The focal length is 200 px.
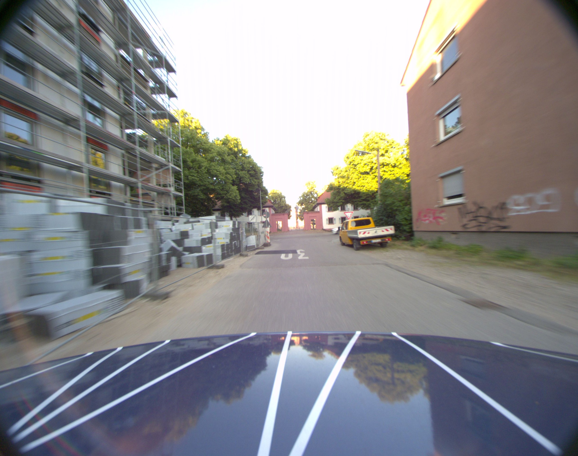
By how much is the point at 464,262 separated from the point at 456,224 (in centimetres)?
172

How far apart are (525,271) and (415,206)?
5.95 m

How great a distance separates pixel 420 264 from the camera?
7.80 metres

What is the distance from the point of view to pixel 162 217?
1476 cm

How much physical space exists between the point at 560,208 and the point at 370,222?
27.6ft

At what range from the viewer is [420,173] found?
10.4m

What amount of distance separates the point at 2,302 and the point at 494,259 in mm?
11806

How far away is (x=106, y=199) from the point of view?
1102cm

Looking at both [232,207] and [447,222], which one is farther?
[232,207]

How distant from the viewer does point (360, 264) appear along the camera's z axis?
28.3 ft

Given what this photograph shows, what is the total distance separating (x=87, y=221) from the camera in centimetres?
449

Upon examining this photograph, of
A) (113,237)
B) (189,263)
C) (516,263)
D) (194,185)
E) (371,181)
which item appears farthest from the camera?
(371,181)

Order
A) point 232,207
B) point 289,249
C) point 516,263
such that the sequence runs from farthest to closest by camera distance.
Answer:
point 232,207 → point 289,249 → point 516,263

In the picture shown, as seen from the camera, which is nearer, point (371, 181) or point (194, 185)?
point (194, 185)

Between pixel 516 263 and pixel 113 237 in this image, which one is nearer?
pixel 113 237

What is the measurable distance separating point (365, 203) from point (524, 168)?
30.9 metres

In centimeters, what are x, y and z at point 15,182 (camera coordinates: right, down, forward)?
(-998, -174, 739)

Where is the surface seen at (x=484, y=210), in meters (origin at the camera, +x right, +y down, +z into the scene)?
(6.70, -0.67, 7.00)

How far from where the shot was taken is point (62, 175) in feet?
29.3

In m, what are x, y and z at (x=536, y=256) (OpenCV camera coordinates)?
(6.82, 0.72, 5.62)

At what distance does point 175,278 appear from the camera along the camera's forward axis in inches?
292

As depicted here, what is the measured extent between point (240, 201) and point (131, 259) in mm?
25099

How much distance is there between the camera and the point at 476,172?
723 cm
